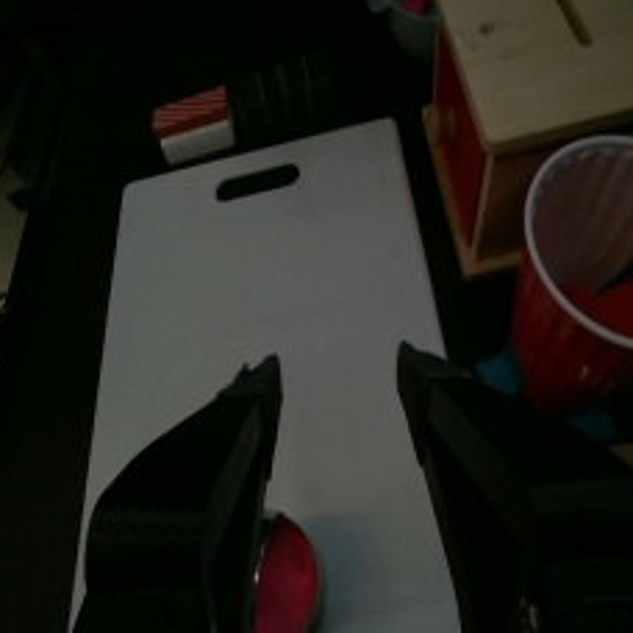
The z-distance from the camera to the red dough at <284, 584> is 241 mm.
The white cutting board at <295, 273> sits 356 mm from the camera.
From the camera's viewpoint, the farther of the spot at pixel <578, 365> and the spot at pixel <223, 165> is the spot at pixel <223, 165>.
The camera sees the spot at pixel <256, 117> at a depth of 430 mm.
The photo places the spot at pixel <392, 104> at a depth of 418 mm.
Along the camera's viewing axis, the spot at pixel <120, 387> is 341 mm out.
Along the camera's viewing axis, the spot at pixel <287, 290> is 350 mm out.
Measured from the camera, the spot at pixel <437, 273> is 336 mm away.
